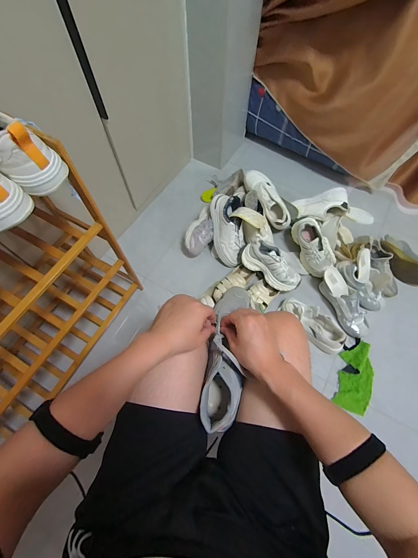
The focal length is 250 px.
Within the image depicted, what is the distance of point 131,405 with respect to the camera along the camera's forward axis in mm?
488

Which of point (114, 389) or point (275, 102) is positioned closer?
point (114, 389)

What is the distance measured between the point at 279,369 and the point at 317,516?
24.4cm

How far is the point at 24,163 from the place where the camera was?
404mm

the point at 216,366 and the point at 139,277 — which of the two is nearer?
the point at 216,366

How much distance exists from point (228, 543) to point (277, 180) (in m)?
1.439

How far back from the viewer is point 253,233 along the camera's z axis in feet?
3.470

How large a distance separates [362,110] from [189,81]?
2.352 feet

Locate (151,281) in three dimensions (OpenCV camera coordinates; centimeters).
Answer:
(-24.6, 0.9, 108.1)

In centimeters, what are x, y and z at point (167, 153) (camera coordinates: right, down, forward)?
(-19.8, -59.5, 119.9)

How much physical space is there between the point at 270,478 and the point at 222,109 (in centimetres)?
131.0

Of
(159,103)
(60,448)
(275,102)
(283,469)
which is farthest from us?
(275,102)

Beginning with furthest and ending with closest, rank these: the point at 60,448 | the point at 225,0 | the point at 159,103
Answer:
1. the point at 159,103
2. the point at 225,0
3. the point at 60,448

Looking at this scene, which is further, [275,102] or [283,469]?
[275,102]

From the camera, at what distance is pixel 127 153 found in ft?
3.231

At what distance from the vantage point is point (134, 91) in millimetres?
903

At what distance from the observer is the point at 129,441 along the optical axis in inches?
17.75

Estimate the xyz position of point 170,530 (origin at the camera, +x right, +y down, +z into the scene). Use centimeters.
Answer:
(-5.3, 34.9, 35.2)

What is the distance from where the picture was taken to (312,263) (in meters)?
1.050

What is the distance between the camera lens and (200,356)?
498 millimetres

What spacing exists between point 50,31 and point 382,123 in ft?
3.646

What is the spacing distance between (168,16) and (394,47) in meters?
0.730

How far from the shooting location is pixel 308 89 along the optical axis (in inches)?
41.86
